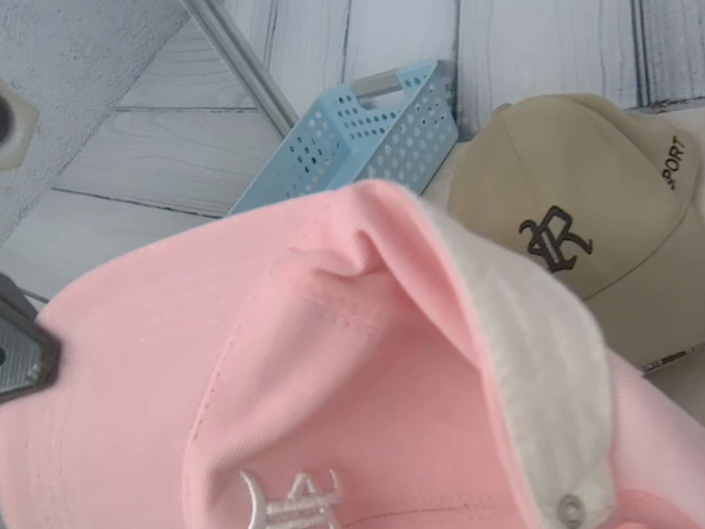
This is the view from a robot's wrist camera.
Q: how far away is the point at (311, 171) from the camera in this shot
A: Maybe 775 millimeters.
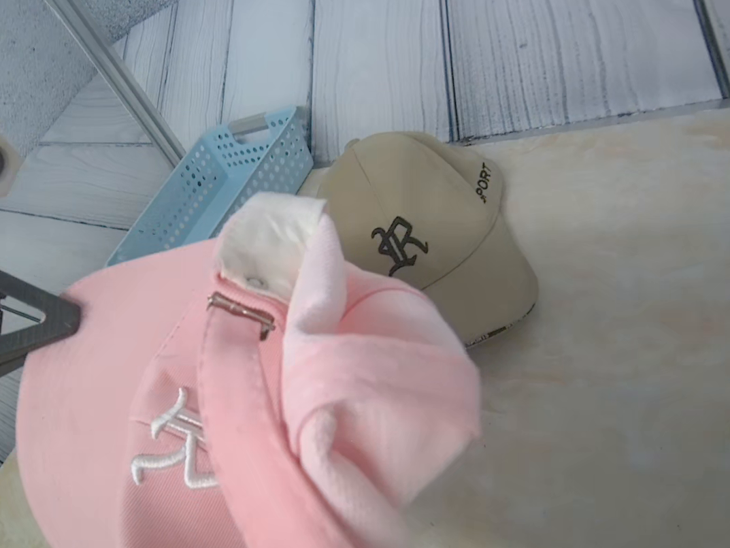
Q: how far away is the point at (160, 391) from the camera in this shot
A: Maybe 164 millimeters.
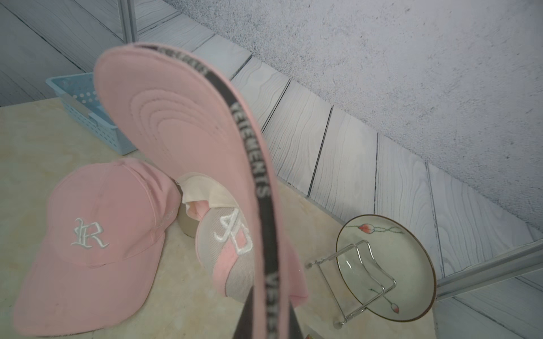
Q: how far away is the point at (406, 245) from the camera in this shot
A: Maybe 318 millimeters.
